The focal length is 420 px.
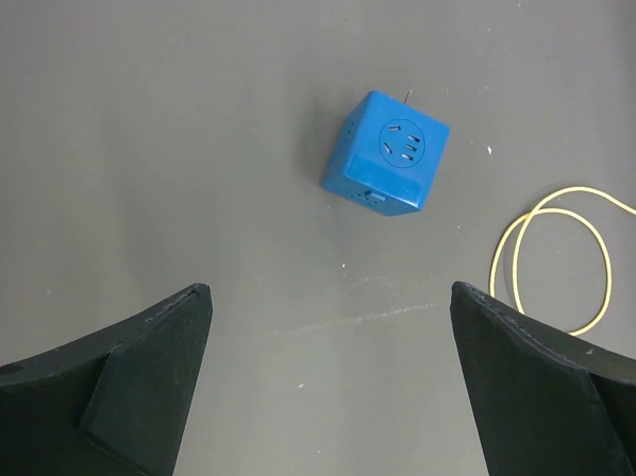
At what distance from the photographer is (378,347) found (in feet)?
1.036

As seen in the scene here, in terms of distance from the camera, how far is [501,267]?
33.9 cm

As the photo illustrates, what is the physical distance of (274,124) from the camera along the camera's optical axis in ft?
0.991

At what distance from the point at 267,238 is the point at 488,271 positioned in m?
0.182

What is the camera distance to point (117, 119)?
28.0 centimetres

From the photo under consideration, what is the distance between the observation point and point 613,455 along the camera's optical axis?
6.2 cm

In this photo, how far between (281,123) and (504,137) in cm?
18.6

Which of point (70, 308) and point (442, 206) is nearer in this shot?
point (70, 308)

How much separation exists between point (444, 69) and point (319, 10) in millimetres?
108

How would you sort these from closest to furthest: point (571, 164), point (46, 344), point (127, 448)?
point (127, 448)
point (46, 344)
point (571, 164)

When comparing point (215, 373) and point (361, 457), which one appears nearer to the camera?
point (215, 373)

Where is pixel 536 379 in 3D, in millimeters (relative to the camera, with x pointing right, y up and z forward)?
(46, -30, 85)

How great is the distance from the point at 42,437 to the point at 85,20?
0.298 m

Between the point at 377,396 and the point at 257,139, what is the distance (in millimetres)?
212

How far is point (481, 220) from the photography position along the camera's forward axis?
1.102 feet

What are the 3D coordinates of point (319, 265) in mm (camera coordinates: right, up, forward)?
(1, -20, 307)

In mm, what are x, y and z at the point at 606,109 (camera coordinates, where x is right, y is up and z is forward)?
(259, 115, 364)

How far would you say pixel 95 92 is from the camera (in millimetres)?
278

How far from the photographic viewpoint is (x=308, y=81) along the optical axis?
0.308 m

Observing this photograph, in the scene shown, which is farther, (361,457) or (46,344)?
(361,457)

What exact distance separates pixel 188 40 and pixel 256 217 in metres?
0.132

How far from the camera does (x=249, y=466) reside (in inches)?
11.61

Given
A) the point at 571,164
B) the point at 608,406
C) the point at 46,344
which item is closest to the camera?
the point at 608,406
